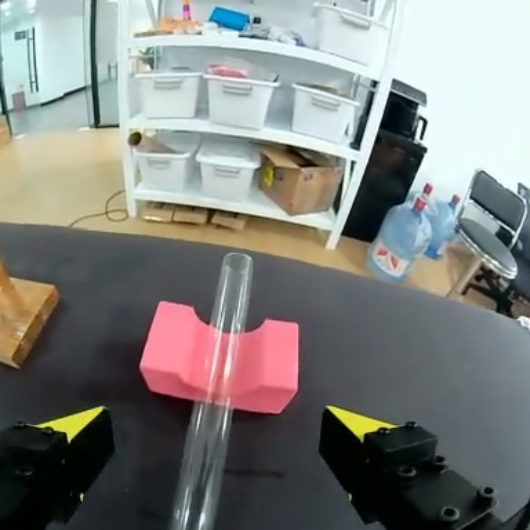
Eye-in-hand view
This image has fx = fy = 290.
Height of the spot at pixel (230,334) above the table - 3.2cm.
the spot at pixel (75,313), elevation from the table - 0.0cm.
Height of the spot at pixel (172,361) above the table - 3.6cm.
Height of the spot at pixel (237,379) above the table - 2.4cm.
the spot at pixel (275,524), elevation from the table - 0.0cm.
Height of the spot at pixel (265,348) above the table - 3.9cm.
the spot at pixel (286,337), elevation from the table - 4.0cm.
